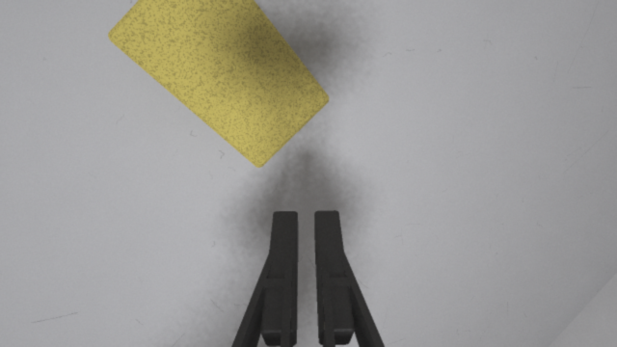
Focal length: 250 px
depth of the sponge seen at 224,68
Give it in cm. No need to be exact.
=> 13
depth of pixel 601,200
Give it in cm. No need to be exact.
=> 36
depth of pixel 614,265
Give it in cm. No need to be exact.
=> 47
